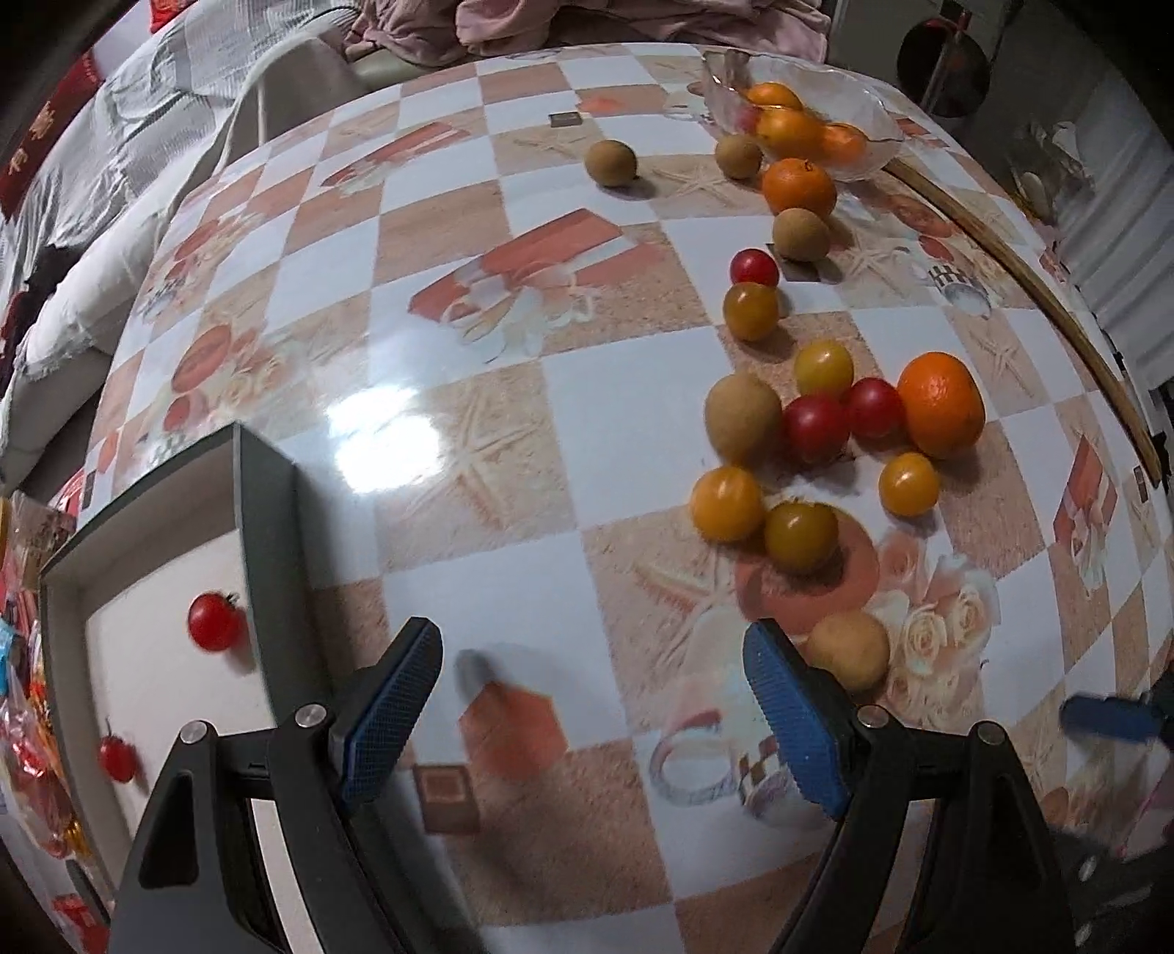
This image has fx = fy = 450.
Prompt: If a divider is placed between the orange at (939, 392) and the yellow cherry tomato at (727, 508), on which side of it in the image does the yellow cherry tomato at (727, 508) end up, left or right?
Response: Left

Prompt: If an object sitting exactly at the photo's centre swapped places with the wooden strip at (915, 180), which way would the wooden strip at (915, 180) move, right or left?
Response: Left

Prompt: Would you need to add to the orange at (939, 392)'s x-coordinate to reach the centre's x?
Response: No

Prompt: Sliding the wooden strip at (915, 180) straight sideways in the image until it meets the yellow cherry tomato at (727, 508), which direction would it travel: right or left?
Response: Left

Prompt: Would a line sliding down from the top of the photo reach the orange at (939, 392) before the wooden strip at (915, 180)?
Response: No

Prompt: Sweeping a ruler's edge bottom-to-top across the picture, which object does it meet first, the wooden strip at (915, 180) or the yellow cherry tomato at (727, 508)?
Response: The yellow cherry tomato

